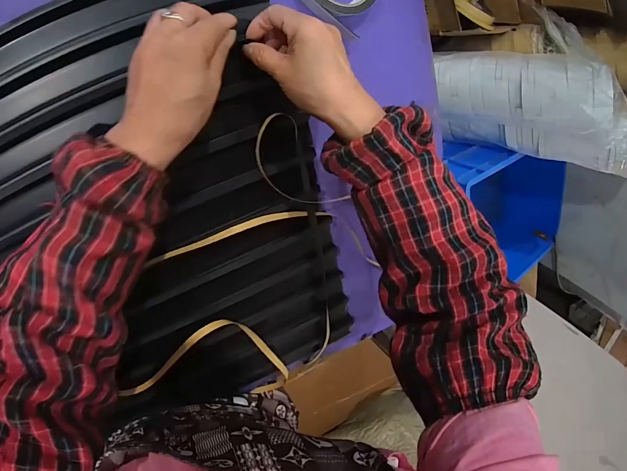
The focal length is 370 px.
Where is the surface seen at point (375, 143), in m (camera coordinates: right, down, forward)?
(0.043, -0.061, 0.242)

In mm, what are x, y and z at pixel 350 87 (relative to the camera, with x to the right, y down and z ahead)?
(30, -106, 253)

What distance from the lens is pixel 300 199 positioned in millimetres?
357

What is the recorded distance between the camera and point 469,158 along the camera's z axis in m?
1.168

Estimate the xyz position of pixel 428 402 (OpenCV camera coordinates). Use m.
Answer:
(0.089, 0.119, 0.245)

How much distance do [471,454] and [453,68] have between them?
3.413 feet

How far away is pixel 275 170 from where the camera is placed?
330 millimetres

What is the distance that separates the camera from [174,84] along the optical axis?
0.642 feet

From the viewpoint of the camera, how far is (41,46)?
19.6 centimetres

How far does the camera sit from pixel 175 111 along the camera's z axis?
7.89 inches

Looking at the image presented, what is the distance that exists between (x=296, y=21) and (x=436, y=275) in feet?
0.691

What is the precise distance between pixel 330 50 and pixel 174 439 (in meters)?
0.312

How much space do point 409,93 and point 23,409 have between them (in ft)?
1.513

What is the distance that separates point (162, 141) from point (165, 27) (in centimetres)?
8.0

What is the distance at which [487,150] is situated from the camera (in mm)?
1184

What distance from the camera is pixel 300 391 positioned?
1180 mm

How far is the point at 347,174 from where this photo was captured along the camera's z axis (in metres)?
0.265
